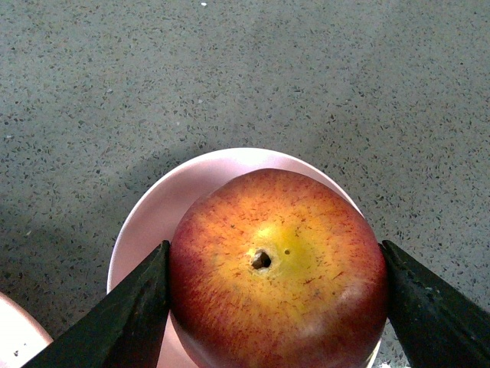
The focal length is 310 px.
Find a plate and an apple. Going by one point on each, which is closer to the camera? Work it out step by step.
Plate: pixel (17, 340), depth ≈ 13.1 cm
Apple: pixel (278, 268), depth ≈ 8.0 cm
Compare the depths: 8.0 < 13.1
Answer: apple
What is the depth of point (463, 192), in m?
0.21
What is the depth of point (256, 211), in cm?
8.7
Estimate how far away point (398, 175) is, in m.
0.21
